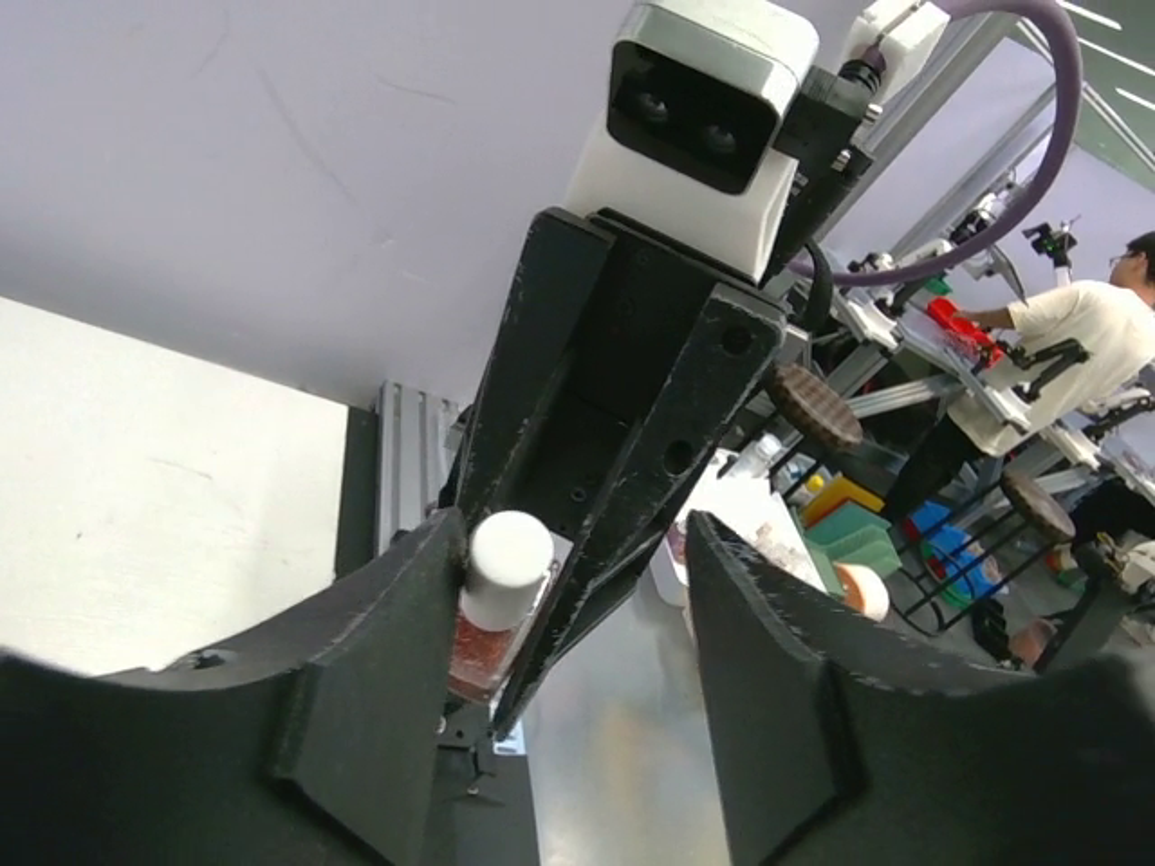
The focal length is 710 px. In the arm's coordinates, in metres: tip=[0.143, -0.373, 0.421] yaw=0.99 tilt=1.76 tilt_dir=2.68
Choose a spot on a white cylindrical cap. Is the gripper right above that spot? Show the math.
White cylindrical cap: pixel (511, 545)
Where the gripper would land: below the picture
Error right in the picture: about -0.012 m
Error up in the picture: about -0.010 m, ignoring height (the point only appears above the landing spot because of the viewpoint)
Picture right, in the arm's axes = (cos(yaw), sin(yaw)) = (cos(0.99), sin(0.99)) = (0.549, 0.836)
Picture up, in the arm's axes = (-sin(yaw), cos(yaw)) = (-0.836, 0.549)
Move = error right * picture right + error up * picture up = -0.012 * (0.549, 0.836) + (-0.010) * (-0.836, 0.549) = (0.002, -0.016) m
Target = tip + move = (0.143, -0.373) + (0.002, -0.016) = (0.145, -0.389) m
Distance to move = sqrt(0.002^2 + (-0.016)^2) = 0.016 m
Lined up (within 0.02 m)? 0.016 < 0.02, so yes
